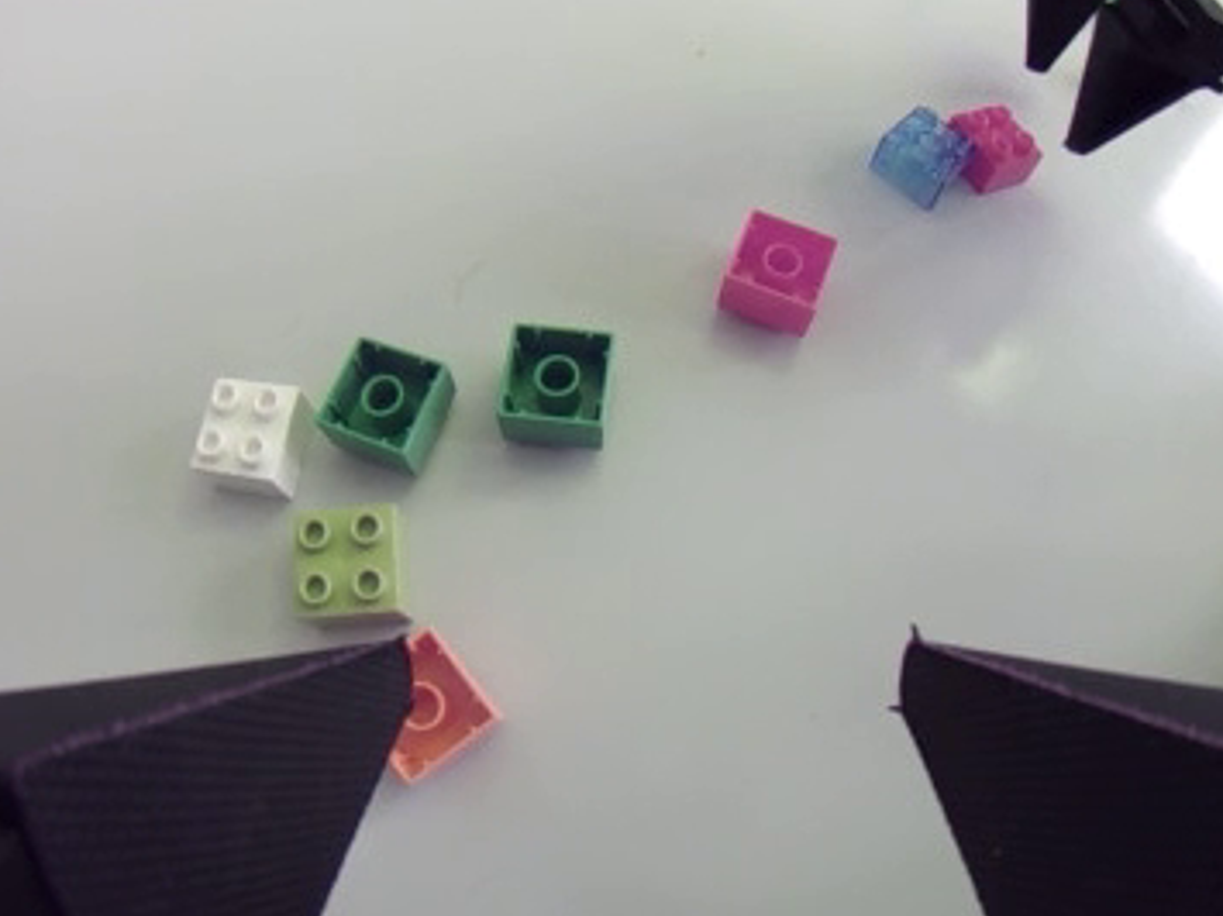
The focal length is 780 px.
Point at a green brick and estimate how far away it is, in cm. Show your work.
Position in the image: (552, 411)
Edge pixels: (506, 381), (608, 392)
Size in the image = sqrt((608 - 506)^2 + (392 - 381)^2) = 103 px
Real size: about 3.2 cm
Depth = focal length * real size / size in the image = 780 * 3.2 / 103 = 24.2 cm
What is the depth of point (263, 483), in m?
0.22
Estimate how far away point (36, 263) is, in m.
0.26
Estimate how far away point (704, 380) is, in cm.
25.5
